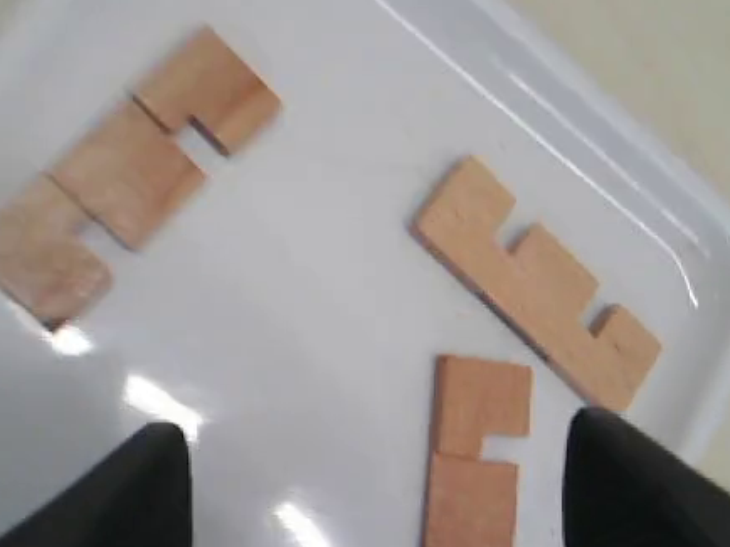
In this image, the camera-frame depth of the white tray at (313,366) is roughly 20.2cm.
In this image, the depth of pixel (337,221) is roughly 20.8cm.
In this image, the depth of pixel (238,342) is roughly 19.6cm.
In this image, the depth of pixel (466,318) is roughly 22.0cm.
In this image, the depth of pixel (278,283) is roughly 20.1cm.
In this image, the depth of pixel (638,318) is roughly 24.1cm.
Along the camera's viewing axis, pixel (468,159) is 22.0cm out.
